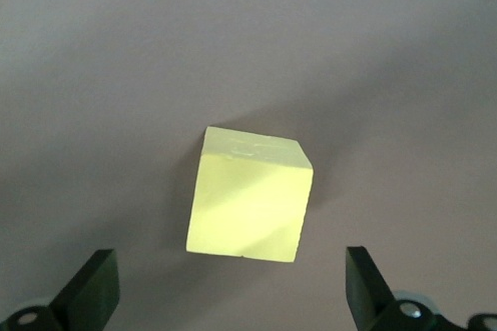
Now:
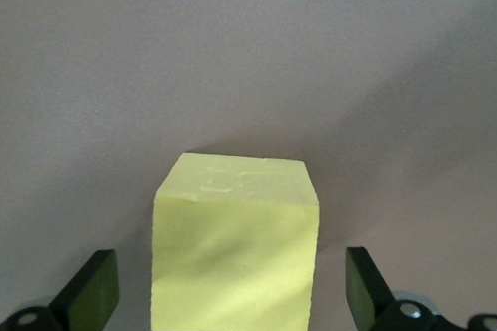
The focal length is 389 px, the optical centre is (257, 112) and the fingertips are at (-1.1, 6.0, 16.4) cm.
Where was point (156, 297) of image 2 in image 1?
[192, 226]
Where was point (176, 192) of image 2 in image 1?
[216, 152]
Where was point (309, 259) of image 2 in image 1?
[302, 206]
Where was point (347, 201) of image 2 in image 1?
[330, 170]
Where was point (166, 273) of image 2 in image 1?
[202, 208]
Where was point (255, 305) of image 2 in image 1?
[261, 235]
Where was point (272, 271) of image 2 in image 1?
[275, 213]
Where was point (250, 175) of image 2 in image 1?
[261, 146]
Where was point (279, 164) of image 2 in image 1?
[280, 141]
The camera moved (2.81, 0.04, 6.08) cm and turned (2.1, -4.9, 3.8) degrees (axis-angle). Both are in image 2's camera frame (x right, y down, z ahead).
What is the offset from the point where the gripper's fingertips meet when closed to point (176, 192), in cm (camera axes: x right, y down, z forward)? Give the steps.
Match in image 1: (216, 152)
Lens distortion: small
Corrected for the turn = (216, 152) rotated by (-2.1, 4.9, -3.8) degrees = (252, 168)
Parallax in x = 252 − 176 = 76 px
Pixels from centre = 252 − 257 = -5 px
Depth = (focal length × move right − pixels from centre × move ahead) / parallax = (389 × 2.81 − (-5) × 6.08) / 76 = (1093.09 − (-30.4)) / 76 = 1123.49 / 76 = 14.8 cm
Right of the camera = (x − centre x) × depth / focal length = (176 − 257) × 14.8 / 389 = -3.1 cm
Down from the camera = (y − centre y) × depth / focal length = (192 − 112) × 14.8 / 389 = 3.0 cm
From the fingertips = (right, down, depth) − fingertips = (-3.1, 3.0, 14.8) − (-1.1, 6.0, 16.4) = (-2.0, -3.0, -1.6) cm
Would the fingertips close on that exact spot? no
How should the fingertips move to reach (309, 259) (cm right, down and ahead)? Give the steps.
Match in image 1: (302, 206)
Lens distortion: small
Corrected for the turn = (302, 206) rotated by (-2.1, 4.9, -3.8) degrees = (344, 218)
Parallax in y = 218 − 259 = -41 px
Pixels from centre = 218 − 112 = 106 px
Depth = (focal length × move down − pixels from centre × move ahead) / parallax = (389 × 0.04 − 106 × 6.08) / (-41) = (15.56 − 644.48) / (-41) = -628.92 / (-41) = 15.3 cm
Right of the camera = (x − centre x) × depth / focal length = (309 − 257) × 15.3 / 389 = 2.0 cm
Down from the camera = (y − centre y) × depth / focal length = (259 − 112) × 15.3 / 389 = 5.8 cm
From the fingertips = (right, down, depth) − fingertips = (2.0, 5.8, 15.3) − (-1.1, 6.0, 16.4) = (3.1, -0.2, -1.1) cm
Would the fingertips close on that exact spot? maybe
